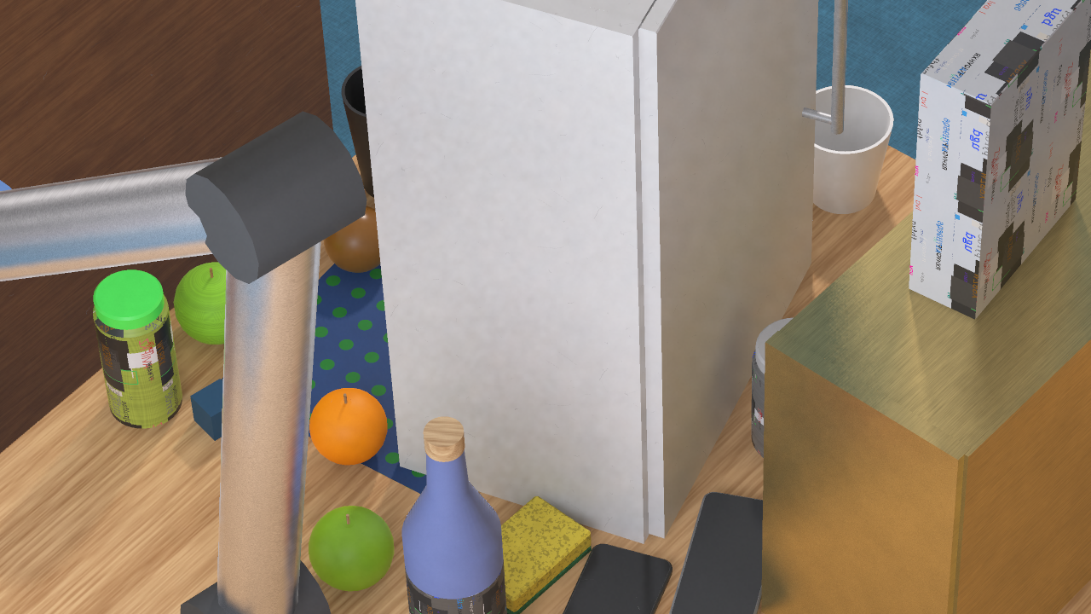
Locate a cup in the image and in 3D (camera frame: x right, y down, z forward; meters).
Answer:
(851, 151), at (0.266, -0.135, 3.255)

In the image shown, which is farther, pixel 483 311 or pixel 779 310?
pixel 779 310

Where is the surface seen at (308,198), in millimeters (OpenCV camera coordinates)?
(-151, -70, 2396)

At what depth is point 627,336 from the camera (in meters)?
2.90

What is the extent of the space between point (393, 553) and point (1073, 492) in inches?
21.76

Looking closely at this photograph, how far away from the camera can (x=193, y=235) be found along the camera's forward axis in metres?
2.44

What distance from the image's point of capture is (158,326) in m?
3.10

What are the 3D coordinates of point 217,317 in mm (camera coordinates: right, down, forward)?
(-280, 9, 3199)

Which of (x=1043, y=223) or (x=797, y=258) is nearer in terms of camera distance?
(x=1043, y=223)

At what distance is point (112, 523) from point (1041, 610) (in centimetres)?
77.0

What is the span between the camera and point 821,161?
3.27 metres

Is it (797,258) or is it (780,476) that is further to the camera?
(797,258)

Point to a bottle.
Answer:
[452,535]

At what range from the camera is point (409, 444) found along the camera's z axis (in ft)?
10.22

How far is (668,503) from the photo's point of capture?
305.7 cm

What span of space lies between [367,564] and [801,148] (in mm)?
509

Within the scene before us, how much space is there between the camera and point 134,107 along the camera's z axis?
146.47 inches

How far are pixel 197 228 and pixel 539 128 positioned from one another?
1.335 ft

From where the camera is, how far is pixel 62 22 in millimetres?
3562
